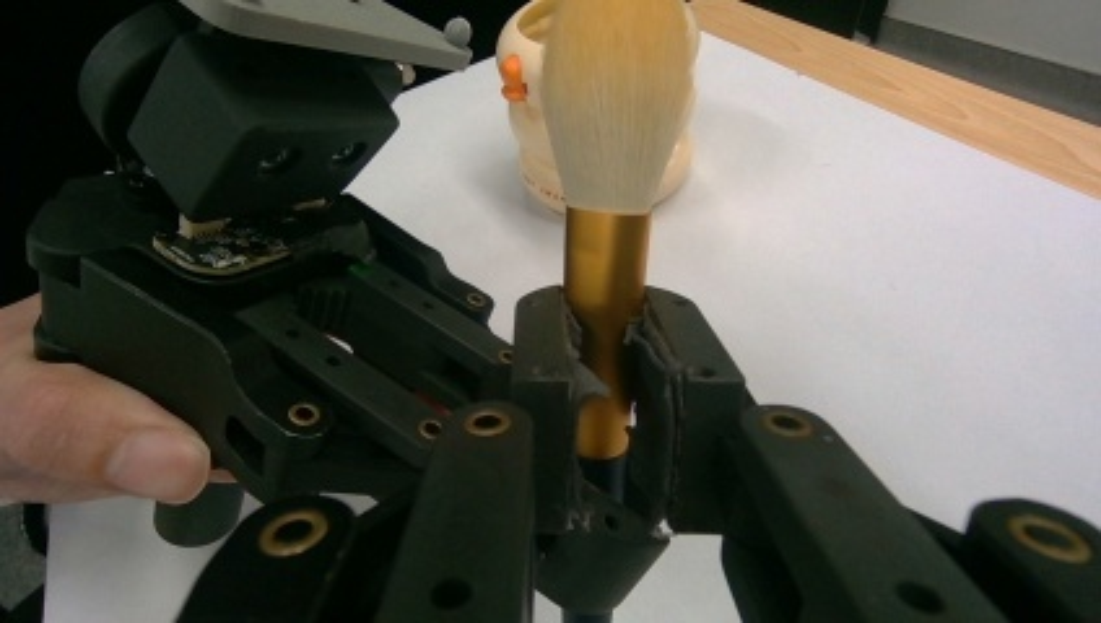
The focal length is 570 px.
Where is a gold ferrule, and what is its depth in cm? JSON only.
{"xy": [606, 237], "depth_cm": 8.6}
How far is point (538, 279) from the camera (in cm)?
30.3
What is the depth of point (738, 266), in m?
0.287
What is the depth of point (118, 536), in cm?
23.7
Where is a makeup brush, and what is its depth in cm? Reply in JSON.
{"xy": [616, 53], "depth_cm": 7.8}
